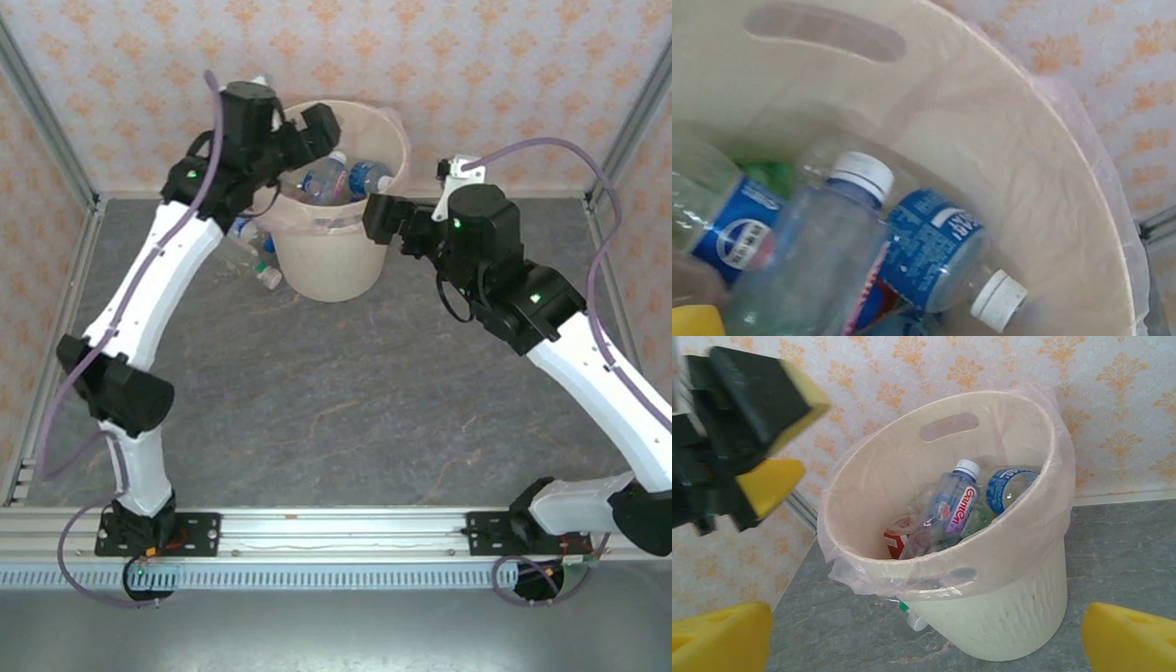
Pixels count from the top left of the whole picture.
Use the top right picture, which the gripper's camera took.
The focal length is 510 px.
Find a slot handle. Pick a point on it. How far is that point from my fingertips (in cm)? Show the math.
Where the fingertips would meet: pixel (969, 328), depth ~ 9.4 cm
Slot handle: pixel (825, 32), depth ~ 28.0 cm
Ahead = object depth - fingertip depth = 28.0 - 9.4 = 18.6 cm
Right of the fingertips ~ -7.7 cm
Down from the fingertips ~ -9.4 cm
Total distance = sqrt(ahead**2 + right**2 + down**2) = sqrt(18.6**2 + (-7.7)**2 + (-9.4)**2) = 22.2 cm
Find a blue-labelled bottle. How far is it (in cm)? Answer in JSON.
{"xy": [937, 263], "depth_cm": 28.0}
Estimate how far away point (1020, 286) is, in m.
0.295
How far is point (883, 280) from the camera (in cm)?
29.9
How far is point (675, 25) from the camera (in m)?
0.218
